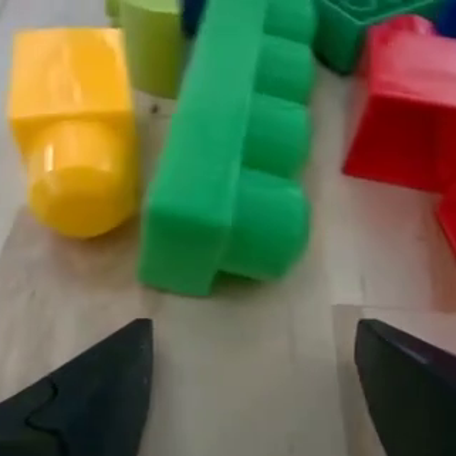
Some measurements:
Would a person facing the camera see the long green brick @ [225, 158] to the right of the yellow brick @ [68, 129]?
no
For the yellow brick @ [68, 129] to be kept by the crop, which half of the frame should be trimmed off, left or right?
right
